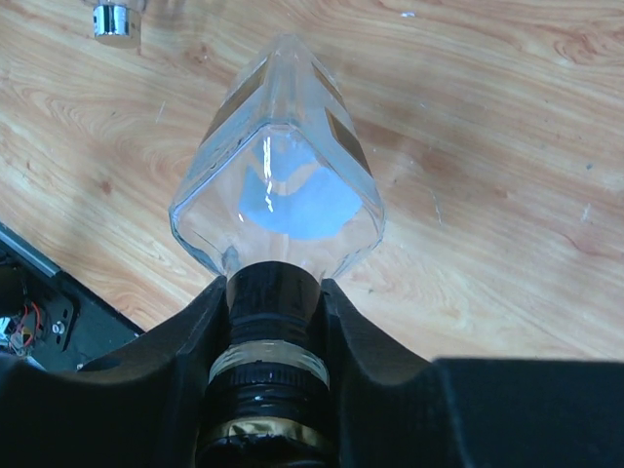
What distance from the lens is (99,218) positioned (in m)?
0.438

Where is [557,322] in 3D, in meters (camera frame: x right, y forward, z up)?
(0.161, 0.282, -0.058)

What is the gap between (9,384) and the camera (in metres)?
0.035

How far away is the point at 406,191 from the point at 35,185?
426 mm

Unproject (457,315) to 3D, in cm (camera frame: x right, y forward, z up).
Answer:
(10.5, 30.6, -5.9)

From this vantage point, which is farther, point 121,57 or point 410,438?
point 121,57

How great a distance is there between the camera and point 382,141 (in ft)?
1.039

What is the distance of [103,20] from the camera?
306 millimetres

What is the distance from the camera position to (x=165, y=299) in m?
0.411

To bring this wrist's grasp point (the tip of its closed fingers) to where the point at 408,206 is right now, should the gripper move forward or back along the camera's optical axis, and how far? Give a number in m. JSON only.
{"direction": "forward", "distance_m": 0.165}

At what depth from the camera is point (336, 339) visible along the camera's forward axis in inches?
3.87

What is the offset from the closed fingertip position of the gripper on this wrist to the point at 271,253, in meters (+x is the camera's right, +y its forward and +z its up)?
(-0.002, 0.006, 0.011)

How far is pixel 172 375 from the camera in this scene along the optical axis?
7.2 centimetres

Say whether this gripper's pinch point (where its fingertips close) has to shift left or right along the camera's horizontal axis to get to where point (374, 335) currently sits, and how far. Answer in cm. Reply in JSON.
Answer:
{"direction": "right", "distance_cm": 2.6}

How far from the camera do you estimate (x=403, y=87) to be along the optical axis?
1.009 ft

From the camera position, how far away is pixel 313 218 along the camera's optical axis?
155 mm

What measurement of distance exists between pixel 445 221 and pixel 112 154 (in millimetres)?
332

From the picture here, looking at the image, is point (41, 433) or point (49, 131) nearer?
point (41, 433)

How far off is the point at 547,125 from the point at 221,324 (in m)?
0.256

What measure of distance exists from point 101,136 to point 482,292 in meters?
0.390

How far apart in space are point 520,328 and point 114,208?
38.5 centimetres

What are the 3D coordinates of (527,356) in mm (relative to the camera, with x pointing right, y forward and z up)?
(147, 291, -83)

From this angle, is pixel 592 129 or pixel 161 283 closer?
pixel 592 129

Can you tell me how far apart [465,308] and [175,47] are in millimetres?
337

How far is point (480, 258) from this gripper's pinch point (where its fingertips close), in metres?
0.197

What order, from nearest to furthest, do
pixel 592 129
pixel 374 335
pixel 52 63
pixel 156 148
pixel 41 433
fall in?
pixel 41 433 < pixel 374 335 < pixel 592 129 < pixel 156 148 < pixel 52 63

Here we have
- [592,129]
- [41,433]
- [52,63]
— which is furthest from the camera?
[52,63]
